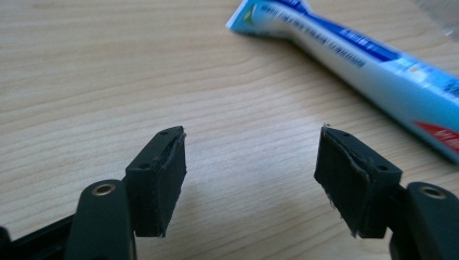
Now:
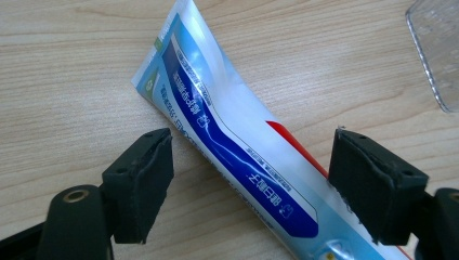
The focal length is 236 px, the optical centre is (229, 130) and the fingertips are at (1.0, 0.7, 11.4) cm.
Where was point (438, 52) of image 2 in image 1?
[446, 11]
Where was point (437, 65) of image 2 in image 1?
[447, 19]
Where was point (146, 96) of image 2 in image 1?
[243, 28]
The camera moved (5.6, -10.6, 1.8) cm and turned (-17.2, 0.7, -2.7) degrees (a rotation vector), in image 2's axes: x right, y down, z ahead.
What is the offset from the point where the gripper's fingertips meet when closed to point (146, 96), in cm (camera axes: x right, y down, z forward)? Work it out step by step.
Same point in image 1: (243, 28)
Lens distortion: small
Without the rotation = (243, 28) rotated by (17.2, -0.7, 2.7) degrees = (250, -71)
Shift in y = -71 - 96 = -167 px
Pixels from centre = -71 - 130 = -201 px
Depth = (focal length × move down - pixels from centre × move ahead) / shift = (236 × (-10.6) - (-201) × 1.8) / (-167) = (-2501.6 - (-361.8)) / (-167) = -2139.8 / (-167) = 12.8 cm
Right of the camera = (x - centre x) × depth / focal length = (146 - 229) × 12.8 / 236 = -4.5 cm
Down from the camera = (y - centre y) × depth / focal length = (96 - 130) × 12.8 / 236 = -1.8 cm
Offset = (right, down, depth) - fingertips = (-4.5, -1.8, 12.8) - (1.0, 0.7, 11.4) = (-5.5, -2.5, 1.4) cm
Would closing now pinch that exact spot? no
